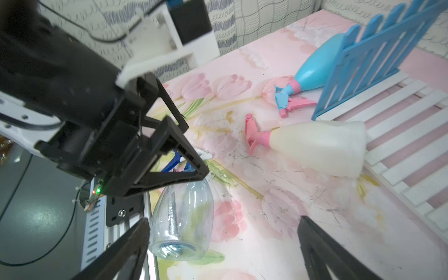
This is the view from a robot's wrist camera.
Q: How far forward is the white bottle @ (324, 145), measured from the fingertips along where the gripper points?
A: ~5.3 in
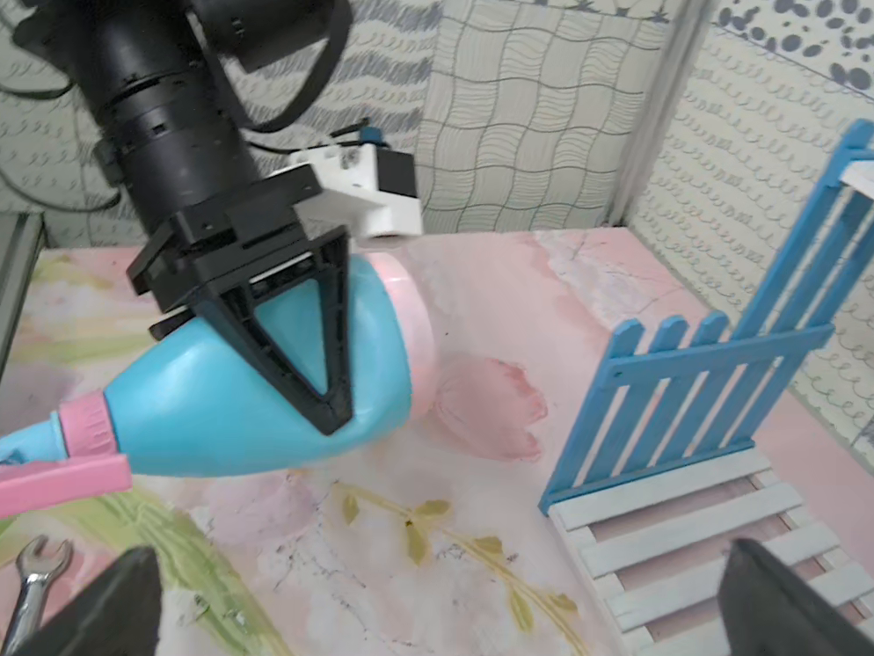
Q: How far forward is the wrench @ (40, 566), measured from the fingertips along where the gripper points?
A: ~6.4 in
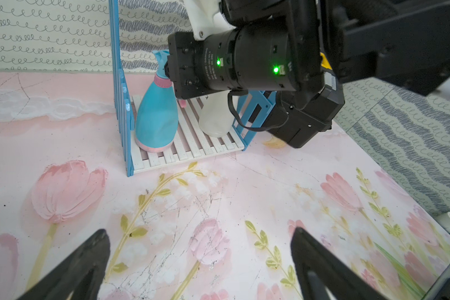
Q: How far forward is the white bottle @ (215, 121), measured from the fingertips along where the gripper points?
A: ~13.4 in
